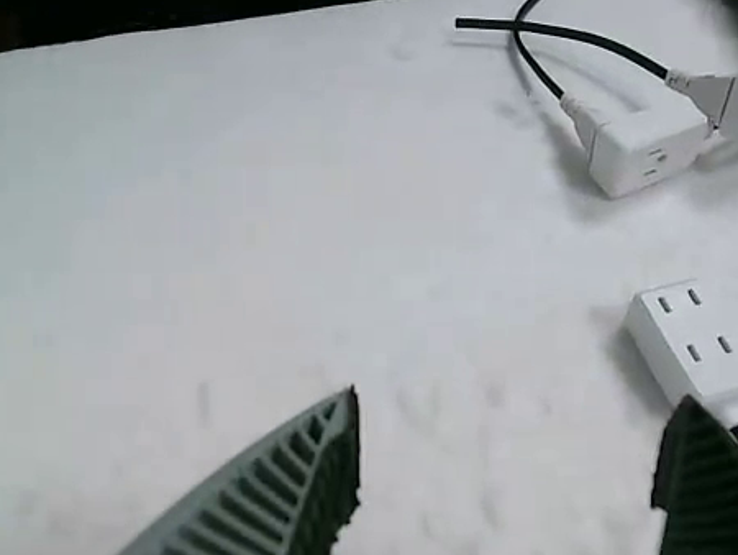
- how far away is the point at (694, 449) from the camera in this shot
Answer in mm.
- 110 mm
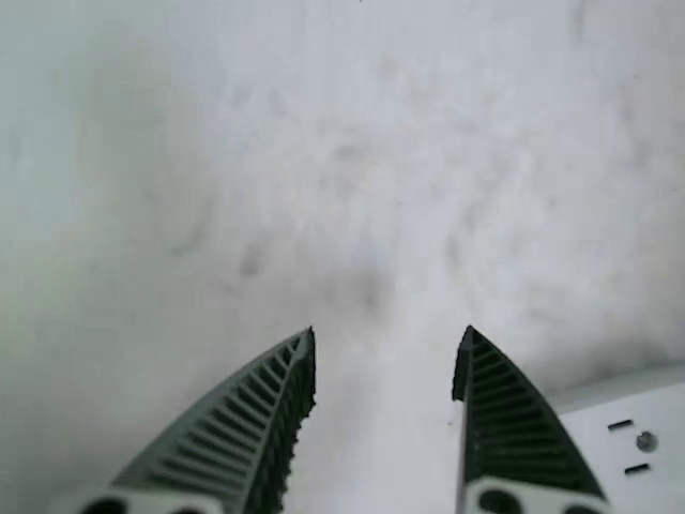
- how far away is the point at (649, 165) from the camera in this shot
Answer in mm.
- 141 mm
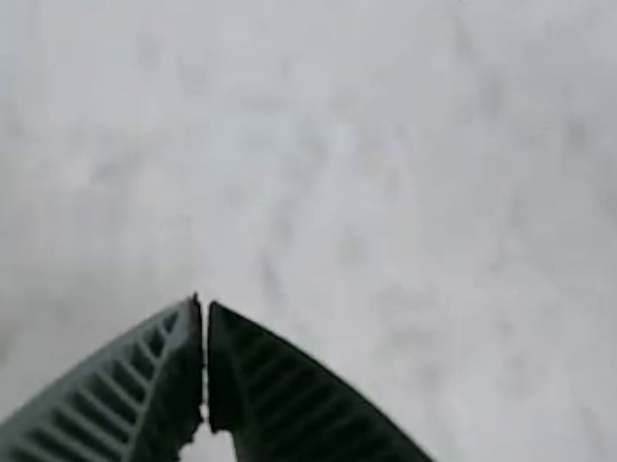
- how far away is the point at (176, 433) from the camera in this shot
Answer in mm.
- 110 mm
